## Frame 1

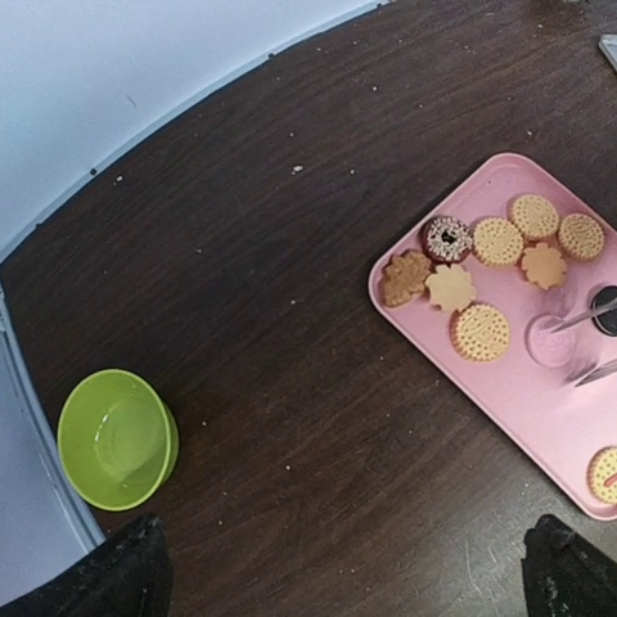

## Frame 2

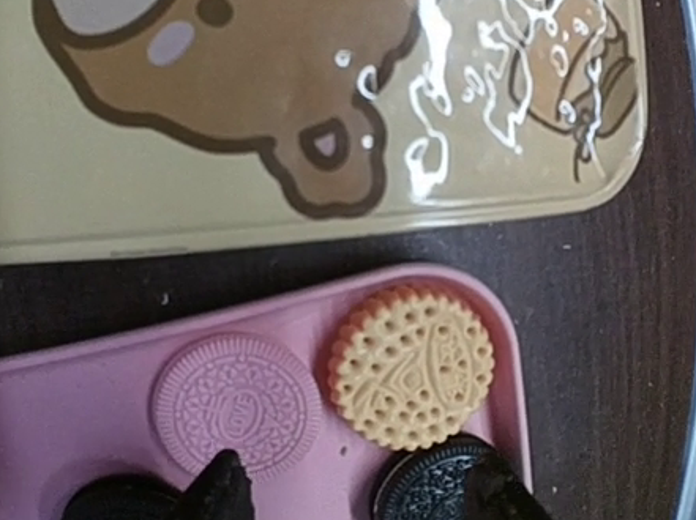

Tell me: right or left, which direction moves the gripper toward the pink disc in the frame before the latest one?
right

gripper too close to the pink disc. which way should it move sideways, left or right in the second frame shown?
right

